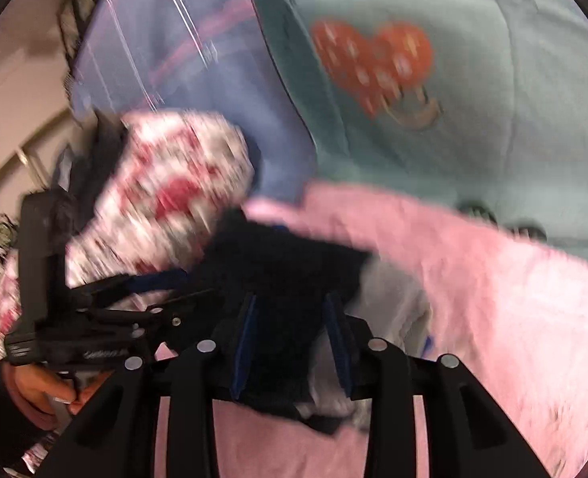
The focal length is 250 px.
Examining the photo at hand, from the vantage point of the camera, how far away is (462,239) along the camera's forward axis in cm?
24.9

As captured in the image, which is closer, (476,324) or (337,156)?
(476,324)

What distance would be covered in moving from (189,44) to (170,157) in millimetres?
226

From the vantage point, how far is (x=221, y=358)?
7.0 cm

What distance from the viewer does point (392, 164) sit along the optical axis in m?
0.335

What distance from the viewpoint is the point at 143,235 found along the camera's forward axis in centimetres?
28.1

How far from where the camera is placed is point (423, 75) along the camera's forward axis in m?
0.194

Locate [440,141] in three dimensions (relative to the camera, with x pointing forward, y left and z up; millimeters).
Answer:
(249, -181, 120)

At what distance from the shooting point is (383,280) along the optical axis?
0.144 meters

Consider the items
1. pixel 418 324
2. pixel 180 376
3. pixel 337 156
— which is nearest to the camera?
pixel 180 376

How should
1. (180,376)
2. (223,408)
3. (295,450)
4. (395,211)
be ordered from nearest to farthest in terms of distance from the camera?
(180,376) → (295,450) → (223,408) → (395,211)

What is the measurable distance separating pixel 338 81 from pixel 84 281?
0.438 meters

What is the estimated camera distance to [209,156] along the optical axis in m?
0.320

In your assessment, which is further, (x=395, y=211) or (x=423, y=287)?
(x=395, y=211)

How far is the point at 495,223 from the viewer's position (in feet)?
0.775

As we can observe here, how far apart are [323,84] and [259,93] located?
90 millimetres

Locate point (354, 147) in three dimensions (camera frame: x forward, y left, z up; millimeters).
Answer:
(365, -95, 144)

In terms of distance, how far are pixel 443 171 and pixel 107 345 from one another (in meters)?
0.378

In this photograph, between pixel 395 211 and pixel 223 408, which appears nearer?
pixel 223 408

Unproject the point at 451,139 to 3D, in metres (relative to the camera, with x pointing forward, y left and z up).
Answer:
(0.236, -0.190, 0.119)

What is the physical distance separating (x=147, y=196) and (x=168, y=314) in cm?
23.2

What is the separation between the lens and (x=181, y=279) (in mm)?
222

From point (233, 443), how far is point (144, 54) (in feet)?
2.294
